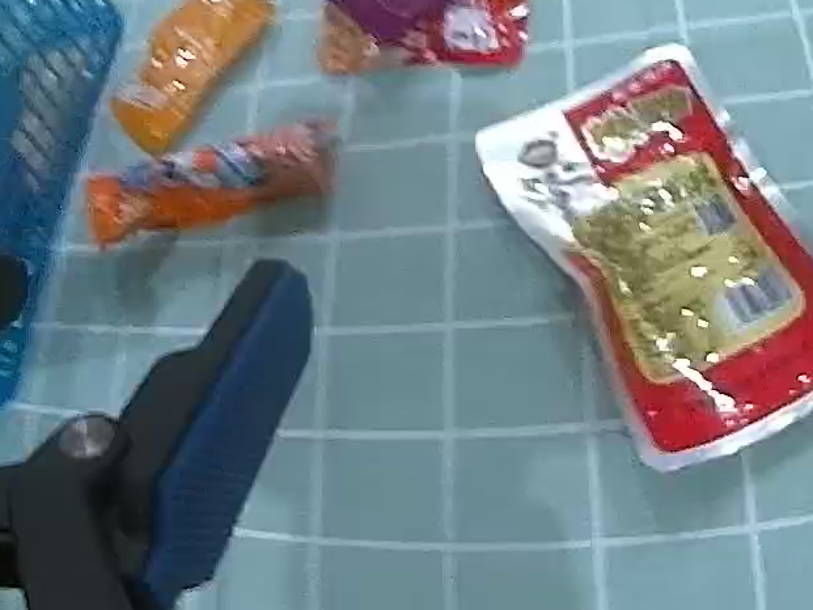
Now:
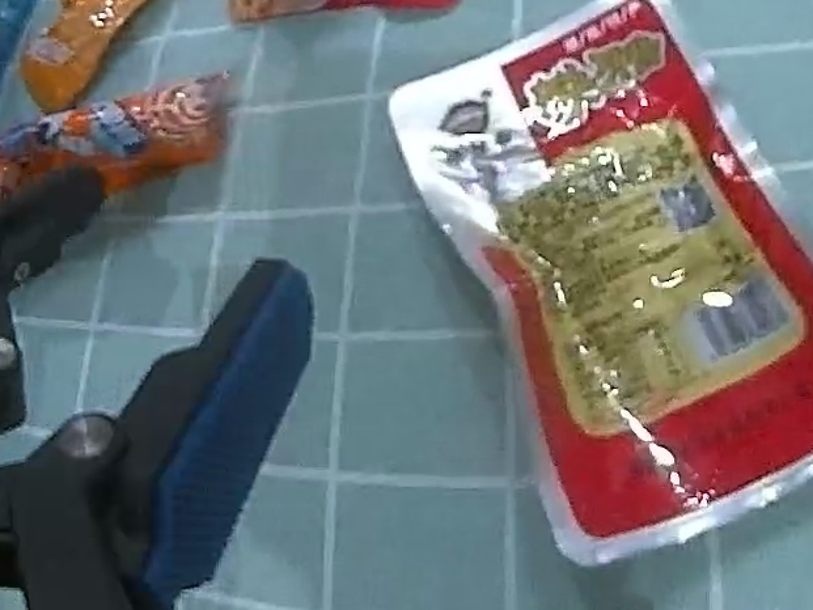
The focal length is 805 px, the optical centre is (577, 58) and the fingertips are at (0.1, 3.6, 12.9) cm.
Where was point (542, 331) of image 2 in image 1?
[614, 312]
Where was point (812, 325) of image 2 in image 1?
[810, 301]
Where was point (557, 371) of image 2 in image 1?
[627, 339]
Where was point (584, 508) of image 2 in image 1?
[658, 432]
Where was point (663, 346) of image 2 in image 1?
[701, 318]
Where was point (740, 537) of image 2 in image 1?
[767, 453]
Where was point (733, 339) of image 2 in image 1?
[753, 311]
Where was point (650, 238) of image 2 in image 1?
[688, 241]
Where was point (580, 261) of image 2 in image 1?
[637, 259]
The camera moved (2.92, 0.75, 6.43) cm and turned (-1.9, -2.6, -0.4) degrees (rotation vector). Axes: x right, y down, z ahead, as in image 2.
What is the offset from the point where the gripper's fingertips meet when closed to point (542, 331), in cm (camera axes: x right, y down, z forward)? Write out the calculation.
In image 1: (614, 312)
Lens distortion: small
Without the rotation = (614, 312) rotated by (1.9, 2.6, 0.4) degrees = (648, 284)
Disparity in x = 648 - 542 = 106 px
Pixels from centre = 648 - 577 = 71 px
Depth = (focal length * move right - pixels from centre * move ahead) / disparity = (805 * 2.92 - 71 * 6.43) / 106 = (2350.6 - 456.53) / 106 = 1894.07 / 106 = 17.9 cm
Right of the camera ~ -0.8 cm
Down from the camera ~ 6.3 cm
Offset = (right, down, depth) - fingertips = (-0.8, 6.3, 17.9) - (0.1, 3.6, 12.9) = (-0.9, 2.7, 5.0) cm
Between the fingers? no
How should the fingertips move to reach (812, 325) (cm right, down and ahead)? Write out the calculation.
In image 1: (810, 301)
Lens distortion: noticeable, but triangulation still works here
Without the rotation = (810, 301) rotated by (1.9, 2.6, 0.4) degrees = (846, 277)
Disparity in y = 277 - 325 = -48 px
Pixels from centre = 277 - 58 = 219 px
Depth = (focal length * move down - pixels from centre * move ahead) / disparity = (805 * 0.75 - 219 * 6.43) / (-48) = (603.75 - 1408.17) / (-48) = -804.42 / (-48) = 16.8 cm
Right of the camera ~ 5.3 cm
Down from the camera ~ 6.0 cm
Offset = (right, down, depth) - fingertips = (5.3, 6.0, 16.8) - (0.1, 3.6, 12.9) = (5.2, 2.4, 3.9) cm
Between the fingers? no
